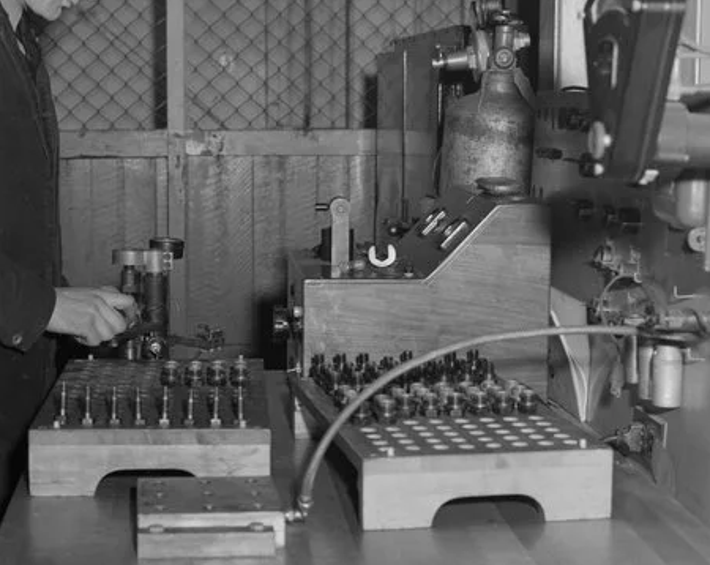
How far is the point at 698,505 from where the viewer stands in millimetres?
1401

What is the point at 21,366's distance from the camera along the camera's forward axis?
68.1 inches

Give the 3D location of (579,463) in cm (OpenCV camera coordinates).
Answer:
(22, 18, 120)

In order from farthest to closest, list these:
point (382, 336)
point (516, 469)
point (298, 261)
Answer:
point (298, 261) > point (382, 336) > point (516, 469)

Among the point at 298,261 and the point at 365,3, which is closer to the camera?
the point at 298,261

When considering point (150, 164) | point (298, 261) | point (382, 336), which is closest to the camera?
point (382, 336)

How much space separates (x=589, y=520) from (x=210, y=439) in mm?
397

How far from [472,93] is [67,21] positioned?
7.77 feet

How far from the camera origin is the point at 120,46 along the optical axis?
160 inches

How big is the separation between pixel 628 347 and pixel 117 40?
2.96 metres

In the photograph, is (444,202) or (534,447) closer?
(534,447)

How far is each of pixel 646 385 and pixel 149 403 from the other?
57 centimetres

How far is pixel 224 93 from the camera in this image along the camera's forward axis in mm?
4076

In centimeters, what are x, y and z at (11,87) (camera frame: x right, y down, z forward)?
(-50, -28, 166)

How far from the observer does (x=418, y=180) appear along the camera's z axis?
2.52 metres

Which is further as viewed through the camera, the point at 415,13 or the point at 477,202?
the point at 415,13

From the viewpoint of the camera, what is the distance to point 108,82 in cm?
407

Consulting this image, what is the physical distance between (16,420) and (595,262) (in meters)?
0.87

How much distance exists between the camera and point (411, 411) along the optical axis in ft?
4.35

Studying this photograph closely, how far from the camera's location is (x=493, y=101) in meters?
1.95

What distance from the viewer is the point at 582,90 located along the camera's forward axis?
181cm

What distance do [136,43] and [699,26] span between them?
2.72 metres

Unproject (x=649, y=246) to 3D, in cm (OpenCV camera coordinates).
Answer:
(37, -5, 150)
